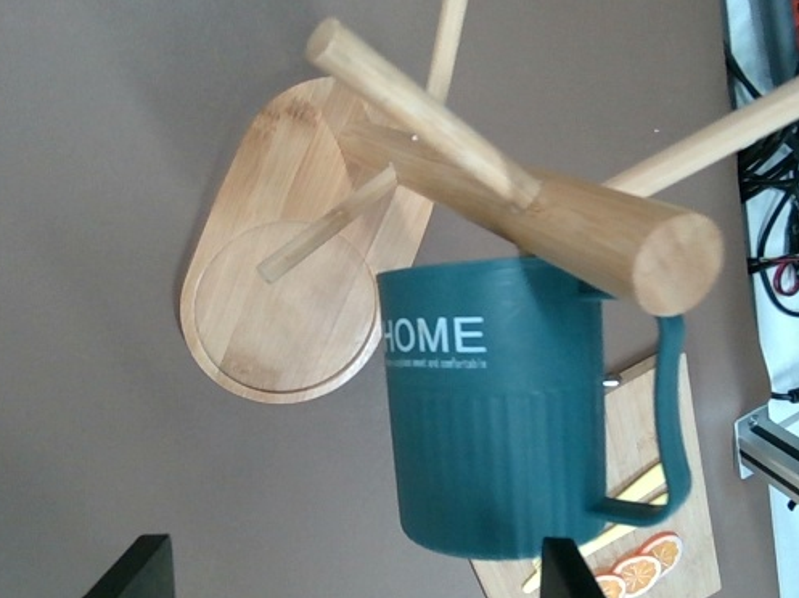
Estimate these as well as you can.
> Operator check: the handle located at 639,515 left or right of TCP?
right
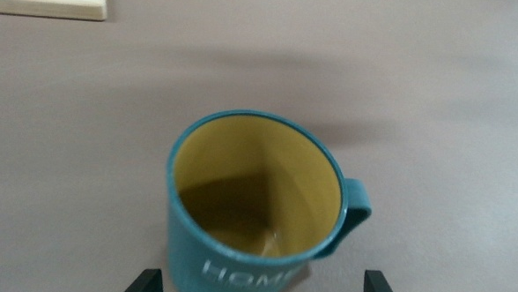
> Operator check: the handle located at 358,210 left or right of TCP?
right
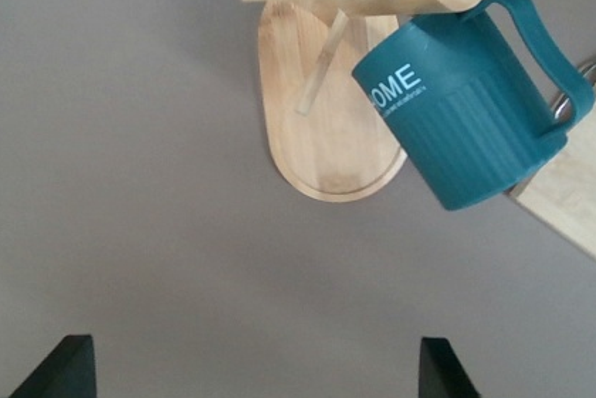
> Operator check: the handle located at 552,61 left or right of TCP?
right
